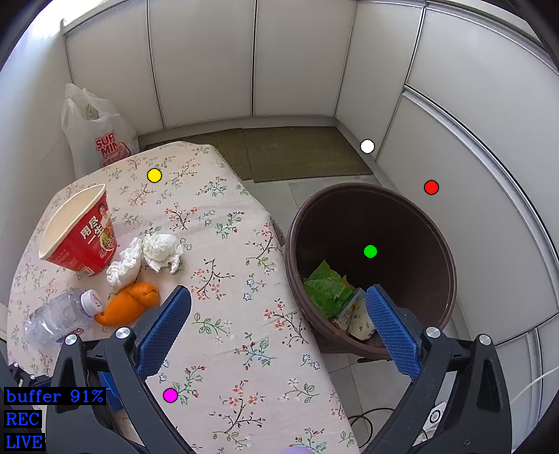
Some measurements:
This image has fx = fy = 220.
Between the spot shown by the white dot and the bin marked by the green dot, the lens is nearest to the bin marked by the green dot.
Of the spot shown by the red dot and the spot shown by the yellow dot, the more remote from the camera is the spot shown by the red dot.
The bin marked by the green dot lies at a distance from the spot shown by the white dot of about 540 mm.
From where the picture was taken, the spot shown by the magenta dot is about 160 mm away.
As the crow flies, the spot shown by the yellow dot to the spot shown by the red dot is 689 mm.
